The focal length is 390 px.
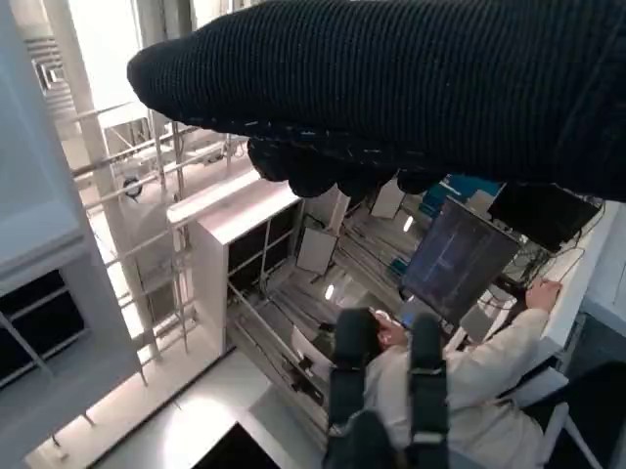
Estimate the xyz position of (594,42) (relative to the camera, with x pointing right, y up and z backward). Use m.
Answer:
(0.037, 0.025, -0.051)

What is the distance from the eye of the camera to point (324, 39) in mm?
67

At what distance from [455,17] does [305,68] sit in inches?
1.00

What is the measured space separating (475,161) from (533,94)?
0.043 feet

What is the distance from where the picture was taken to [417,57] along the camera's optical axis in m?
0.06

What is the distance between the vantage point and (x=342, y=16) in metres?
0.07

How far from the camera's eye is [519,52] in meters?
0.06

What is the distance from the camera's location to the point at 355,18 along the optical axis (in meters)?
0.07

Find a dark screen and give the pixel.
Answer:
(456, 260)

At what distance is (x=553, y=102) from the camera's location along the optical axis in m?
0.06

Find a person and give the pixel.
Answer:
(460, 380)

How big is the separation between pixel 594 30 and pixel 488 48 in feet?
0.04

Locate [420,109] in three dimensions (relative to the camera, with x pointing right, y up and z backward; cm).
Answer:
(1.8, 2.0, -6.5)

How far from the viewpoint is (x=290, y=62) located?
7.0cm

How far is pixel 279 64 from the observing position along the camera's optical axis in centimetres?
7.2
